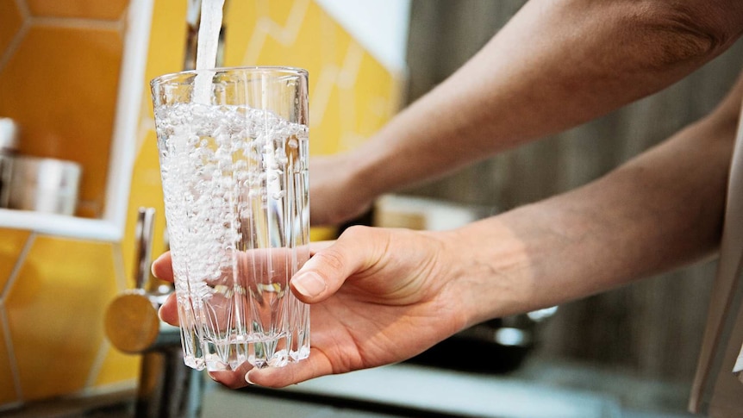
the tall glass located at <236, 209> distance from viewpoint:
535mm.
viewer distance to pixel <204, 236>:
537mm.
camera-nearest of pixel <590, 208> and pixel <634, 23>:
Pixel <634, 23>.
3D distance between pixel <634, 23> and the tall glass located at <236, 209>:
265mm.
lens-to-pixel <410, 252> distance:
634mm.
